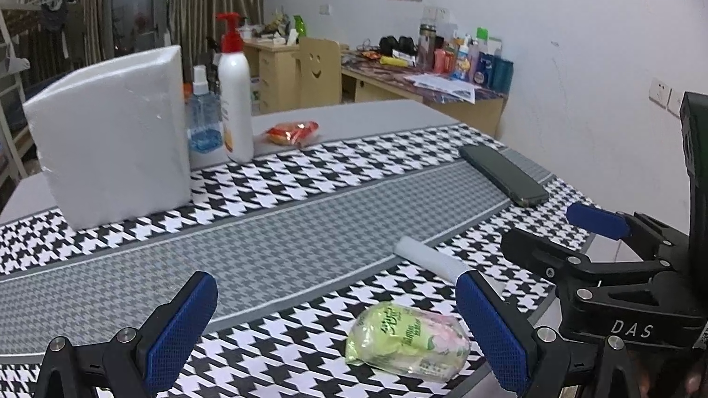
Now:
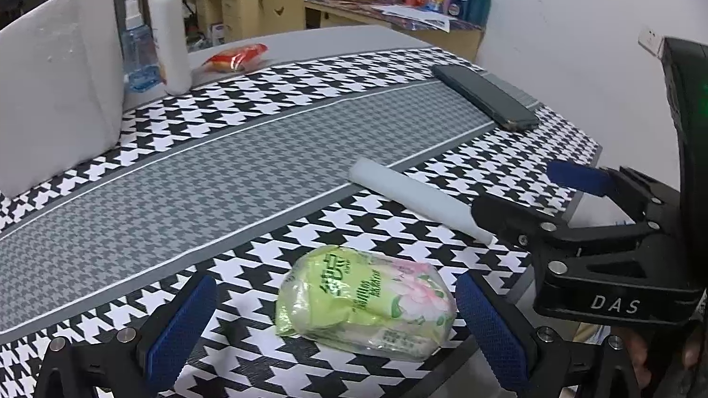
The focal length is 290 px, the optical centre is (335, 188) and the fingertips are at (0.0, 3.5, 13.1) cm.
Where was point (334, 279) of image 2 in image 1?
[390, 323]
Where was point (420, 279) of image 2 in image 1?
[446, 326]
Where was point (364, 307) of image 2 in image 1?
[410, 342]
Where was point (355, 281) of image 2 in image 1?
[404, 325]
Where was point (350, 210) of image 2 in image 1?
[396, 276]
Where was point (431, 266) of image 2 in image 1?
[453, 318]
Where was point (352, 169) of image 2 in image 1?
[396, 244]
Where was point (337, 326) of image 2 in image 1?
[390, 356]
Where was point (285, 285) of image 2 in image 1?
[356, 327]
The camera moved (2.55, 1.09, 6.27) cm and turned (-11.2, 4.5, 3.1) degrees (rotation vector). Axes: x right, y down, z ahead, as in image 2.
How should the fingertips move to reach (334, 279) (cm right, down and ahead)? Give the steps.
In image 1: (390, 323)
Lens distortion: too large to triangulate
Depth by eye: about 11.9 cm
Right of the camera = (x - centre x) * depth / focal length = (334 - 335) * 11.9 / 290 = 0.0 cm
Down from the camera = (y - centre y) * depth / focal length = (279 - 188) * 11.9 / 290 = 3.7 cm
Offset = (right, down, depth) - fingertips = (0.0, 3.7, 11.9) - (0.0, 3.5, 13.1) = (0.0, 0.2, -1.2) cm
Would the fingertips close on that exact spot? yes
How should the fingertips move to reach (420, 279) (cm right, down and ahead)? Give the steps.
In image 1: (446, 326)
Lens distortion: too large to triangulate
Depth by eye: about 13.3 cm
Right of the camera: about 4.2 cm
Down from the camera: about 4.4 cm
Offset = (right, down, depth) - fingertips = (4.2, 4.4, 13.3) - (0.0, 3.5, 13.1) = (4.2, 0.9, 0.2) cm
Would the fingertips close on that exact spot? maybe
